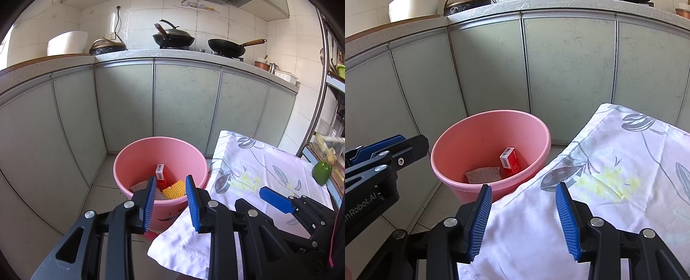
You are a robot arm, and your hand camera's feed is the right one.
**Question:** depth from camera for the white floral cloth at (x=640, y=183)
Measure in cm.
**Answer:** Approx. 22.1 centimetres

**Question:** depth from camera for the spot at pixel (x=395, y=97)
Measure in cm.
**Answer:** Approx. 55.5 centimetres

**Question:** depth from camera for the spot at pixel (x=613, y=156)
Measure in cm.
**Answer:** Approx. 27.4 centimetres

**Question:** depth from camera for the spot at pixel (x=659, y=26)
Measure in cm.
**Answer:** Approx. 46.2 centimetres

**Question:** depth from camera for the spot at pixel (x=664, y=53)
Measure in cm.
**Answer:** Approx. 52.0 centimetres

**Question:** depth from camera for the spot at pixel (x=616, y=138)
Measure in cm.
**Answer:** Approx. 30.7 centimetres

